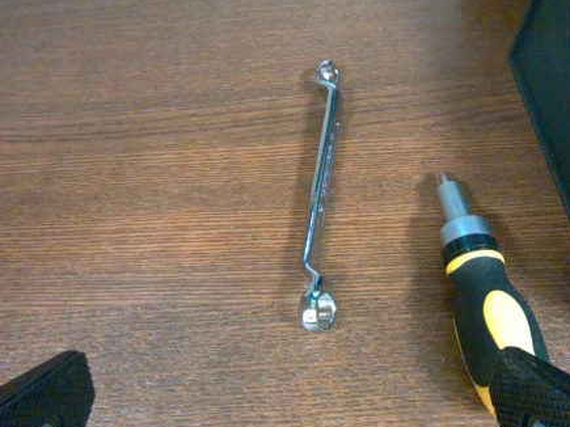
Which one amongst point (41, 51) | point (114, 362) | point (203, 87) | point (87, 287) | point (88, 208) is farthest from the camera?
point (41, 51)

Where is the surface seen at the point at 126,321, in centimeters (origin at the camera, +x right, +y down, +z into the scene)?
(-7.5, 5.1, 20.1)

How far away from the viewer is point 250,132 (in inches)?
9.99

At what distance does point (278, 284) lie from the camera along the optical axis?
0.203m

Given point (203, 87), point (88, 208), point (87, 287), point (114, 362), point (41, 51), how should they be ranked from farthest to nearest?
point (41, 51)
point (203, 87)
point (88, 208)
point (87, 287)
point (114, 362)

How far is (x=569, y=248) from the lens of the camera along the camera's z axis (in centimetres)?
19.8

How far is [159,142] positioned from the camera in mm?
257

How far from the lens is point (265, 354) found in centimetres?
18.7

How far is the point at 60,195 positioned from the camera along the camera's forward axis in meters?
0.243

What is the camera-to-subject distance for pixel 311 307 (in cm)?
19.3

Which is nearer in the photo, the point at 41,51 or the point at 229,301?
the point at 229,301

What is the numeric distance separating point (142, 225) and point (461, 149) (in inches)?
7.03

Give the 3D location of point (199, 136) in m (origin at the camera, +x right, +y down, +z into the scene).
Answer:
(-0.051, -0.046, 0.256)

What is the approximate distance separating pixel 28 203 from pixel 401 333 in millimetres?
213

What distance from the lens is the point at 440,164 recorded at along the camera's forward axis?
0.230m

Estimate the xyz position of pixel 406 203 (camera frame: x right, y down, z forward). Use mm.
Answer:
(63, -5, 219)

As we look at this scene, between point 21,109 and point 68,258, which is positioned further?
point 21,109

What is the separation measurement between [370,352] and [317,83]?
164 mm

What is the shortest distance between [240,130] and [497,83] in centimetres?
15.8

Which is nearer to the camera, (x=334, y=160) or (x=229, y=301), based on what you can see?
(x=229, y=301)

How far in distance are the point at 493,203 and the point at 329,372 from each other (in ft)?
0.390

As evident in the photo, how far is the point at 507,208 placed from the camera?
0.212 metres

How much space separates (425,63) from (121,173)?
0.653 feet
